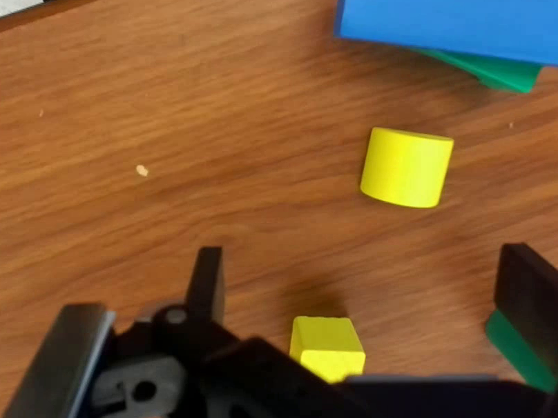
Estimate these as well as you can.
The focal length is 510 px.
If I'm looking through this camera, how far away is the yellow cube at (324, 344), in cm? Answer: About 21.7cm from the camera.
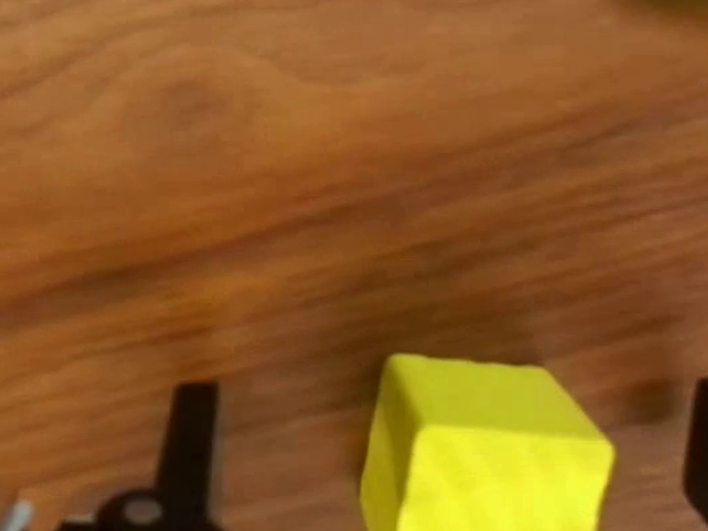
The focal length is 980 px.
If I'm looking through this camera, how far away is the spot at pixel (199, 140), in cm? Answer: About 15.0cm from the camera.
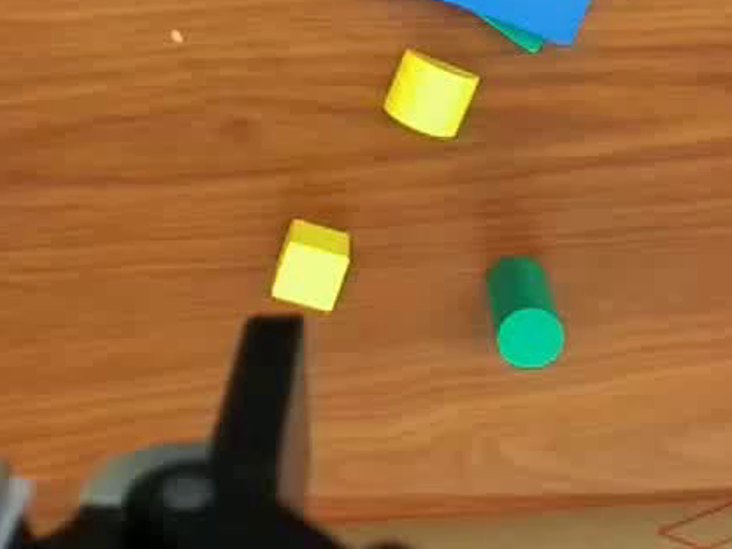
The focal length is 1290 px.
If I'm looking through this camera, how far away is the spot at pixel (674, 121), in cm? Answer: About 58.5cm from the camera.
